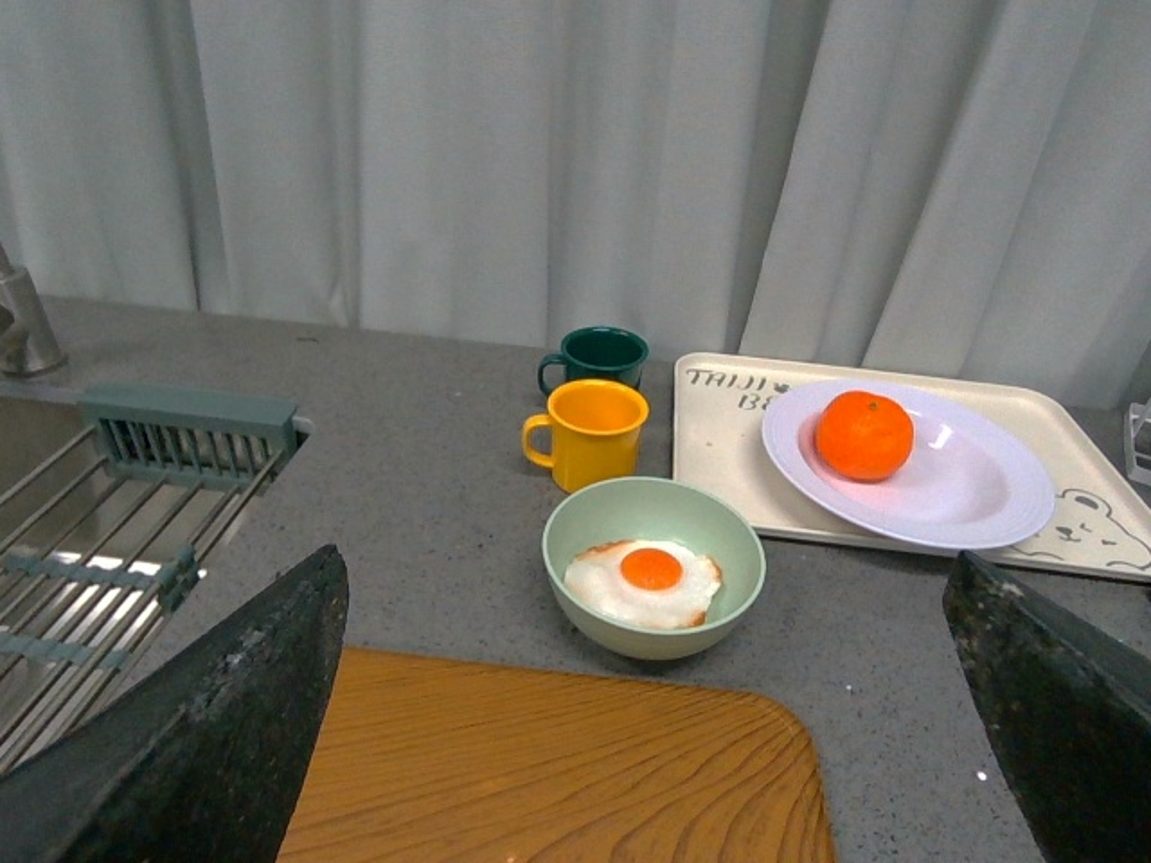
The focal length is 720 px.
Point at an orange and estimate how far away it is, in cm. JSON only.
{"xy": [865, 432], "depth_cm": 55.3}
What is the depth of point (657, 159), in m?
0.653
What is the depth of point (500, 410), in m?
0.667
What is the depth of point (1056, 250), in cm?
64.8
